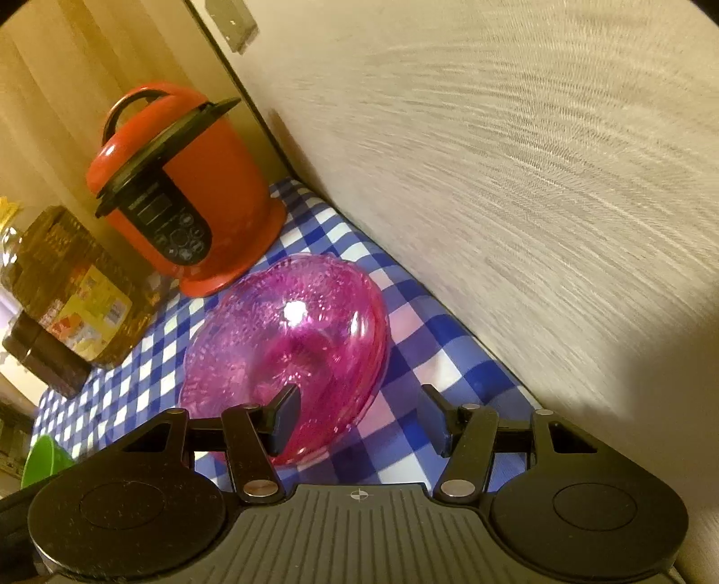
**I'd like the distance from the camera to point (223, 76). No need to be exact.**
43 cm

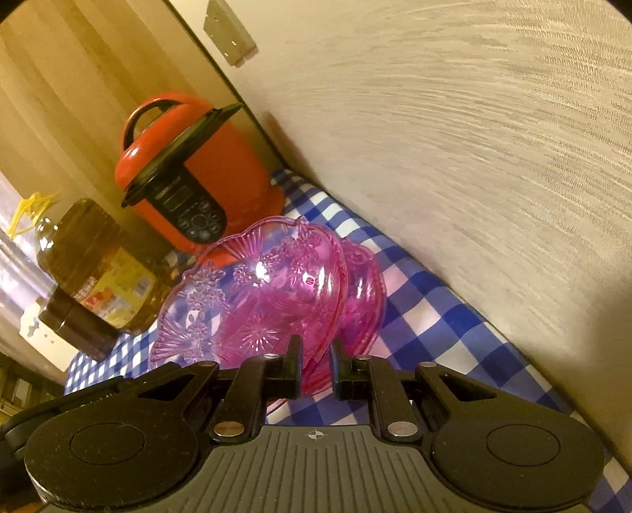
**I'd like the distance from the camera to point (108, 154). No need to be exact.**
46 cm

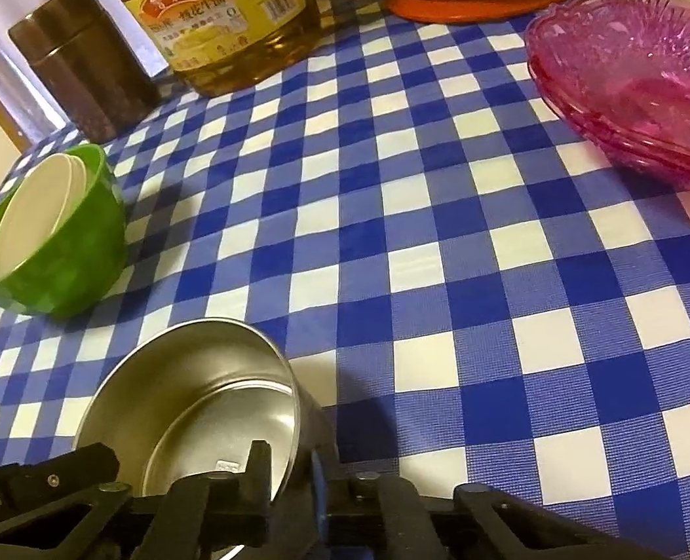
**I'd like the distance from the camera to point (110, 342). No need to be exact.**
30 cm

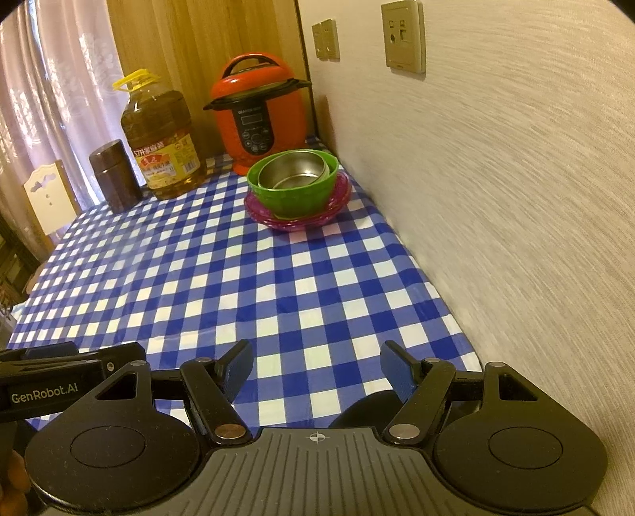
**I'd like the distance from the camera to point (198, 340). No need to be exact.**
36 cm

